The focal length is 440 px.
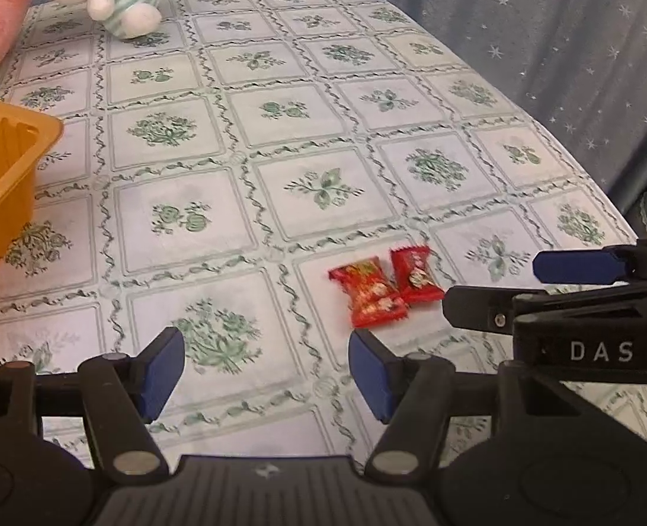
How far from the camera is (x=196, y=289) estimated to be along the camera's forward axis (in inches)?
9.65

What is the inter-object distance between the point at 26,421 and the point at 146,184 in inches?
9.61

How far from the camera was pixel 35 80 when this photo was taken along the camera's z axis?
1.105ft

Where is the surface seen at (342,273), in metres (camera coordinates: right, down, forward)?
(0.011, 0.006, 0.259)

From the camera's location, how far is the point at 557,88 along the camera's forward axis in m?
0.965

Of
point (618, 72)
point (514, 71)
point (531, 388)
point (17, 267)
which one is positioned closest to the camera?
point (531, 388)

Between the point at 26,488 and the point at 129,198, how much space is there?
0.835 ft

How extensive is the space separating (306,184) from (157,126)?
12.6 cm

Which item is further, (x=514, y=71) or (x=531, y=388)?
(x=514, y=71)

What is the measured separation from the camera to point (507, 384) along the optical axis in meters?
0.086

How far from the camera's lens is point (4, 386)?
0.239ft

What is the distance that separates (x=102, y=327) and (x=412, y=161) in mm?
254

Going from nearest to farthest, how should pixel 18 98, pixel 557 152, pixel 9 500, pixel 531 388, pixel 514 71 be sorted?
pixel 9 500
pixel 531 388
pixel 18 98
pixel 557 152
pixel 514 71

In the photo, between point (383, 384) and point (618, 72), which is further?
point (618, 72)

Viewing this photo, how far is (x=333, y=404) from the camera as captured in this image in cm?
22.1

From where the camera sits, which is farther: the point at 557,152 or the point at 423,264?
the point at 557,152

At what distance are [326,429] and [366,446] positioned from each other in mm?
22

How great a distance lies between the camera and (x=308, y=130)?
33.7 cm

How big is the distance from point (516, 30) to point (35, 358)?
35.94 inches

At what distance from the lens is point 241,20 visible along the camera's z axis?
44.4cm

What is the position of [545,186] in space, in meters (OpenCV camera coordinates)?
(0.198, -0.063, 0.351)

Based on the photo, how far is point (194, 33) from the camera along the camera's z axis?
1.355 ft

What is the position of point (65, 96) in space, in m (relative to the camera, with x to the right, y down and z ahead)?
(-0.226, -0.146, 0.323)
